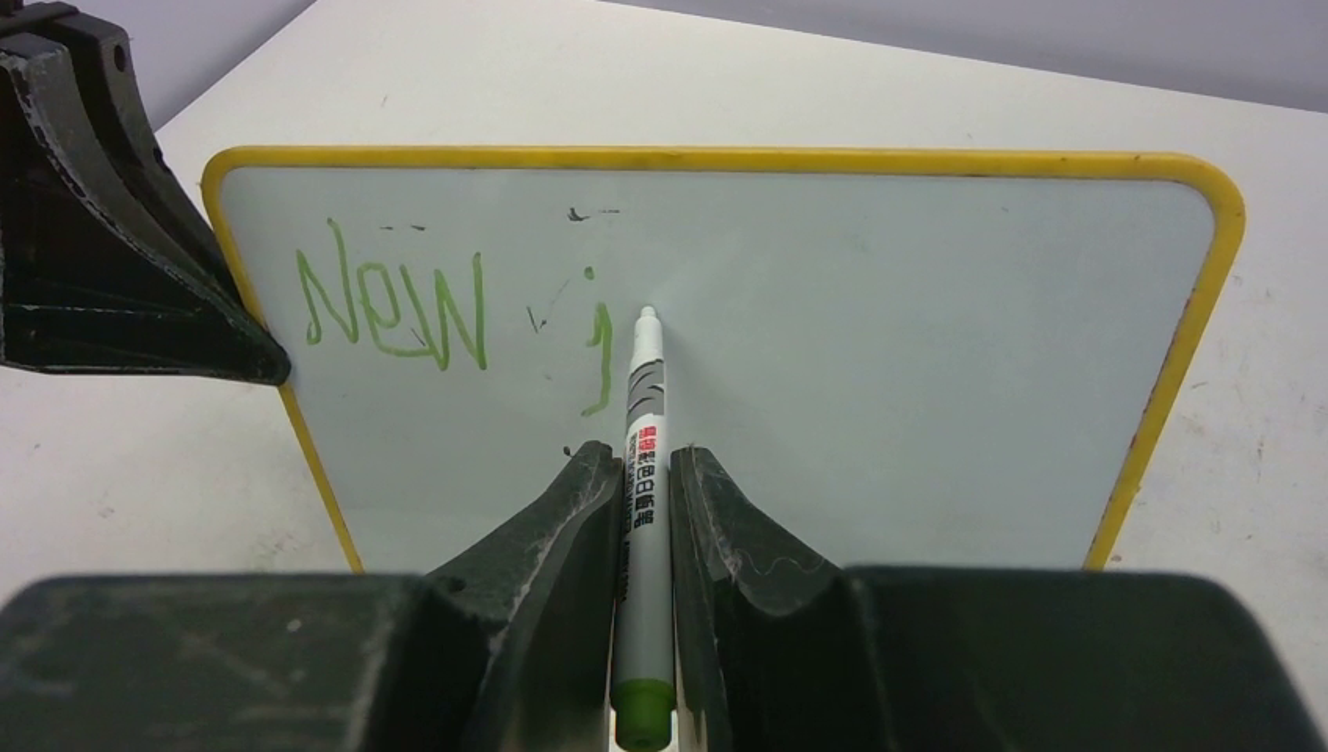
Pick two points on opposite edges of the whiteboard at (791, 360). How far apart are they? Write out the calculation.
Real size ≈ 29.4 cm
Edge pixels: (291, 358), (1187, 362)
Size in the image = √((1187 - 291)² + (362 - 358)²) = 896 px
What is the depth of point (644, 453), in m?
0.144
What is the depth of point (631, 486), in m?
0.132
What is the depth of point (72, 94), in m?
0.194
